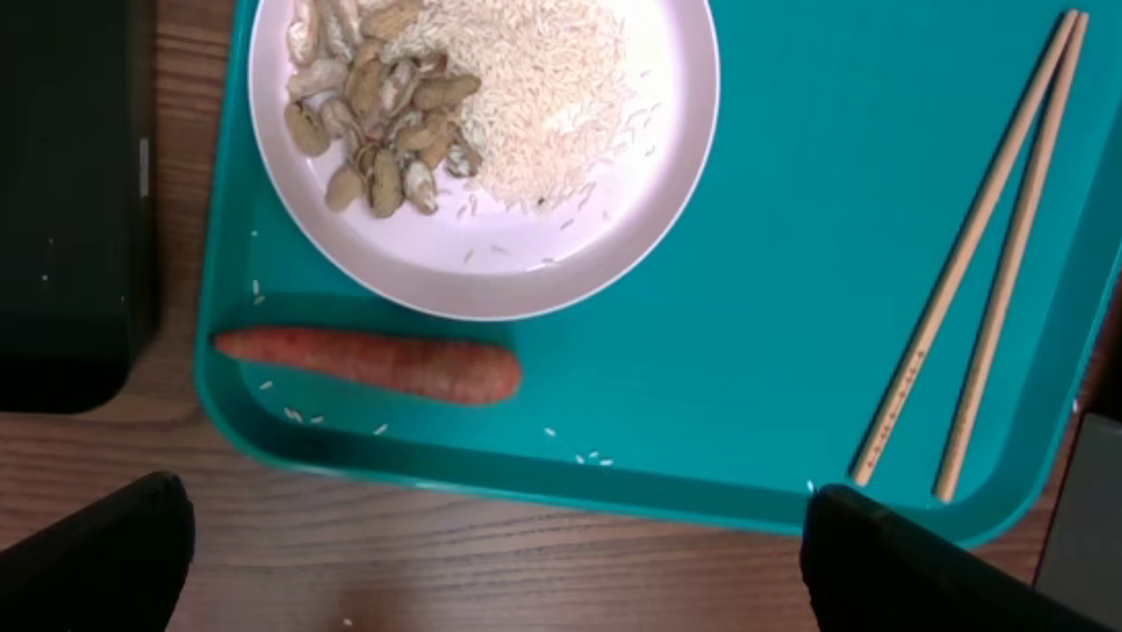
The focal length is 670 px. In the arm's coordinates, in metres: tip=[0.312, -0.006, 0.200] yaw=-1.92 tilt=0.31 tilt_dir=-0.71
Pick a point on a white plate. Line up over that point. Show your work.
White plate: at (495, 264)
Going straight down, the gripper lands at: (448, 276)
Error right in the picture: about 0.020 m
Error up in the picture: about 0.004 m
Picture right, in the arm's axes = (cos(yaw), sin(yaw)) = (cos(-1.92), sin(-1.92)) = (-0.342, -0.940)
Picture up, in the arm's axes = (-sin(yaw), cos(yaw)) = (0.940, -0.342)
Move = error right * picture right + error up * picture up = 0.020 * (-0.342, -0.940) + 0.004 * (0.940, -0.342) = (-0.003, -0.020) m
Goal = tip + move = (0.312, -0.006) + (-0.003, -0.020) = (0.309, -0.026) m
Length of the move = sqrt((-0.003)^2 + (-0.020)^2) = 0.02022 m
Lined up before the move (within 0.02 m)? 0.02022 >= 0.02, so no
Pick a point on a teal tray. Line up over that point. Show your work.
Teal tray: at (707, 375)
Going straight down, the gripper lands at: (448, 276)
Error right in the picture: about 0.123 m
Error up in the picture: about -0.051 m
Picture right, in the arm's axes = (cos(yaw), sin(yaw)) = (cos(-1.92), sin(-1.92)) = (-0.342, -0.940)
Picture up, in the arm's axes = (-sin(yaw), cos(yaw)) = (0.940, -0.342)
Move = error right * picture right + error up * picture up = 0.123 * (-0.342, -0.940) + (-0.051) * (0.940, -0.342) = (-0.090, -0.098) m
Goal = tip + move = (0.312, -0.006) + (-0.090, -0.098) = (0.222, -0.104) m
Length of the move = sqrt((-0.090)^2 + (-0.098)^2) = 0.133 m
Lined up before the move (within 0.02 m)? 0.133 >= 0.02, so no
